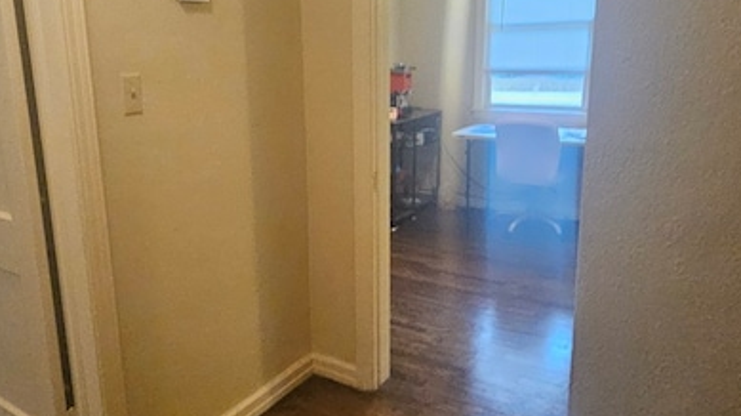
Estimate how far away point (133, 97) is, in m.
1.64
